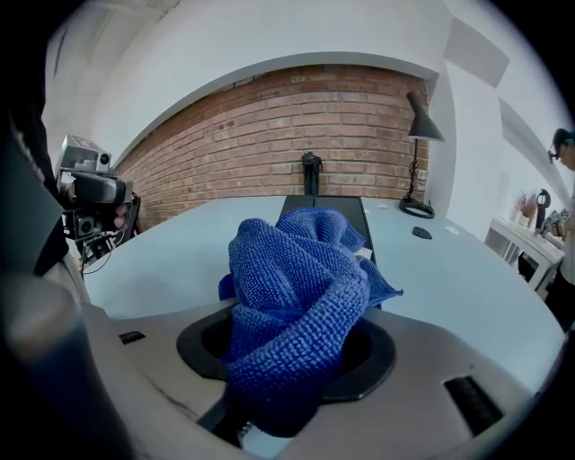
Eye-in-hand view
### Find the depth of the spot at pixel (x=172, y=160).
I'd say 83.0 centimeters.

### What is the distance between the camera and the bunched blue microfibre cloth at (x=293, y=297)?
That's 7.1 centimeters.

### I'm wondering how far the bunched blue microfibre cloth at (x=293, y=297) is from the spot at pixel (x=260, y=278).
~2.1 centimeters

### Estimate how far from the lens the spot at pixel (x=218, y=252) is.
Approximately 28.5 centimeters.

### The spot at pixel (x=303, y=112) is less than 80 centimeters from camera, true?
yes

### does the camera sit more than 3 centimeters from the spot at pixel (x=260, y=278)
yes

